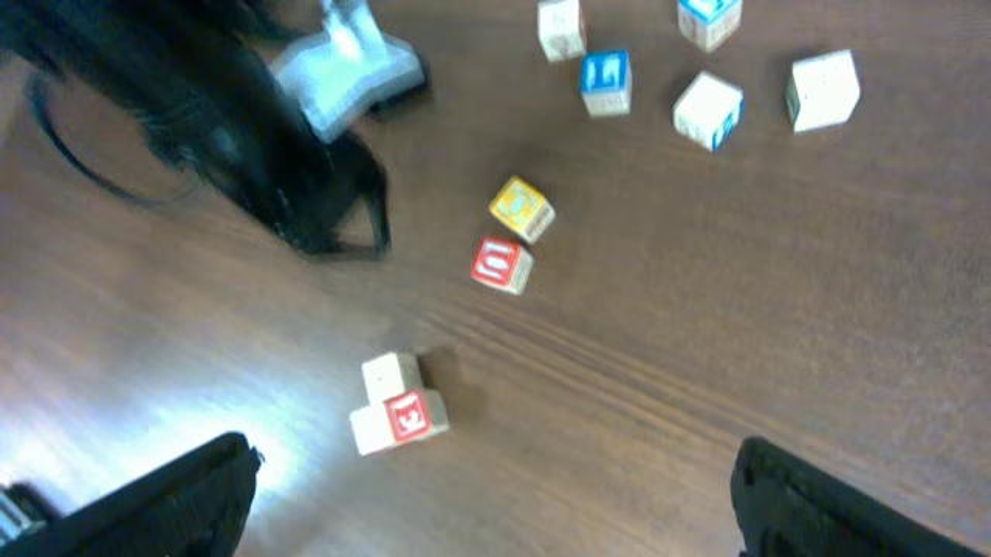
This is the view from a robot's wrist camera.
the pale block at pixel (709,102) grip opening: 4.0 cm.
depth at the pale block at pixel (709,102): 32.0 cm.
